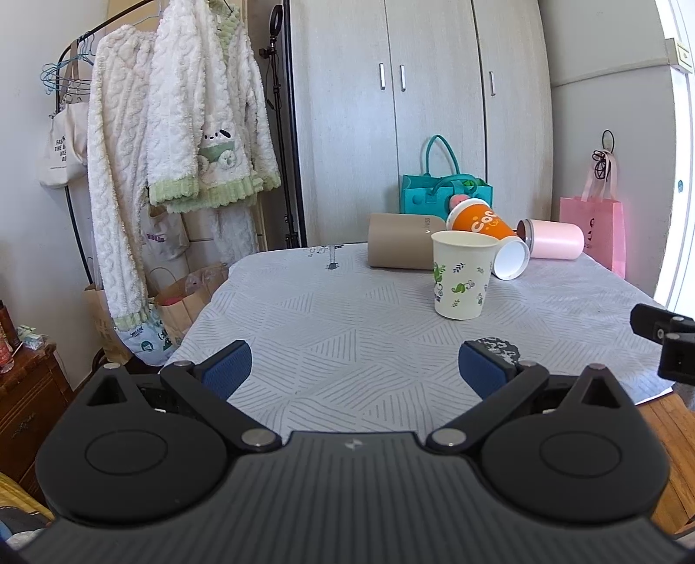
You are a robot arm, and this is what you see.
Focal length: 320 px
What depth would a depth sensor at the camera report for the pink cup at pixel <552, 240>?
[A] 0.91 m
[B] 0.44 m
B
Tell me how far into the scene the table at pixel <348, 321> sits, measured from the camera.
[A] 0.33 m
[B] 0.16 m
A
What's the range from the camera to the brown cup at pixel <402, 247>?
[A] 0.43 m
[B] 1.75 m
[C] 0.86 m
A
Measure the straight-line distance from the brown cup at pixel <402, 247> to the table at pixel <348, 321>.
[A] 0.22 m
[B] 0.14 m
B
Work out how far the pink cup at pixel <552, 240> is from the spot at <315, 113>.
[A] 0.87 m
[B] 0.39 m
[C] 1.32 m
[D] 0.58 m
A
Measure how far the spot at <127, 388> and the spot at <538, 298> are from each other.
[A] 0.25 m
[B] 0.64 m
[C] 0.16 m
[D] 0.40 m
D
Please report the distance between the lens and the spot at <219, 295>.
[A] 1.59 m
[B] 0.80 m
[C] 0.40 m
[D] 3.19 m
C
